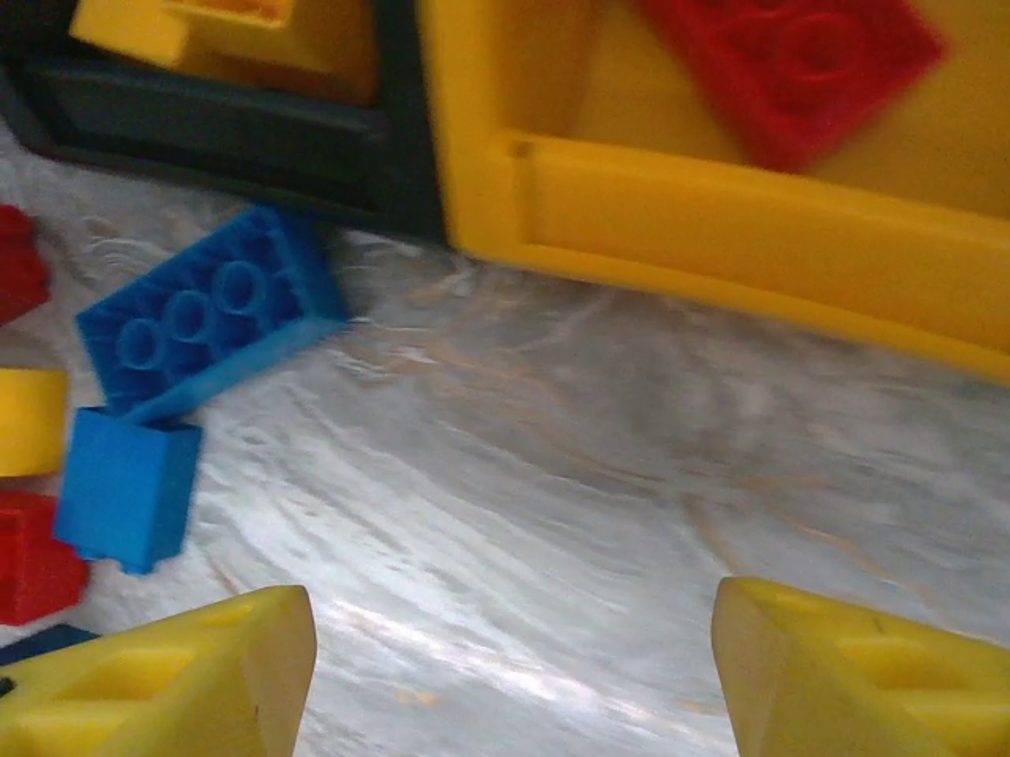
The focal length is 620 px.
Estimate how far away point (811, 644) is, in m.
0.069
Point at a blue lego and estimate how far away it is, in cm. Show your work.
Pixel: (250, 295)
Edges: (98, 376), (321, 255)
Span in the image = √((321 − 98)² + (376 − 255)²) = 254 px
Physical span ≈ 6.8 cm
Depth = focal length × physical span ÷ span in the image = 620 × 6.8 ÷ 254 = 16.6 cm
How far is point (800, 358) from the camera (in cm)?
14.1
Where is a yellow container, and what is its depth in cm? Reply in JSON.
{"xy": [591, 166], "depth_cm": 10.4}
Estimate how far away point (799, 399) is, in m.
0.141
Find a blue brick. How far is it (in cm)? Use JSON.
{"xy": [68, 631], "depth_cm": 18.7}
